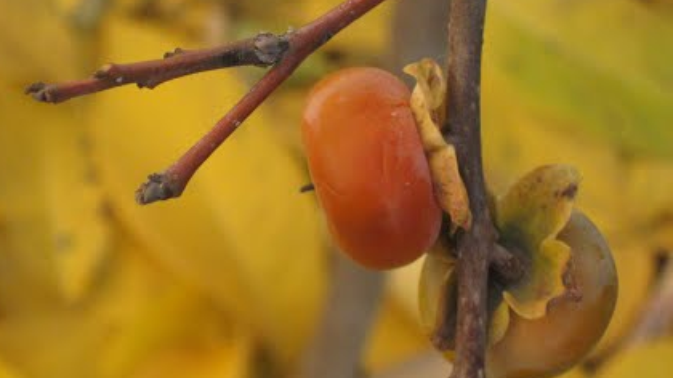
Query: Estimate the actual length of the thin twig at (167, 68).
Result: 4.1 centimeters
Query: Sanity check: how long is the persimmon calyx at (436, 141) really?
Result: 3.0 centimeters
Query: Longest side of the red-orange fruit surface — how long?
Result: 3.6 centimeters
Query: How far away does the greenish persimmon fruit sit from the point where this was shot?
Result: 29.8 centimeters
Query: How much distance separates the camera from the persimmon calyx at (436, 141)?
Result: 28.1 centimeters
